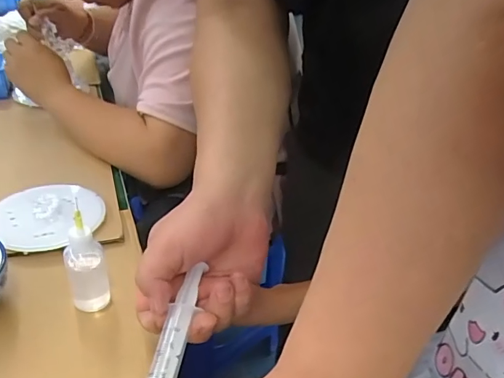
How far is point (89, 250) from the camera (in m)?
0.388
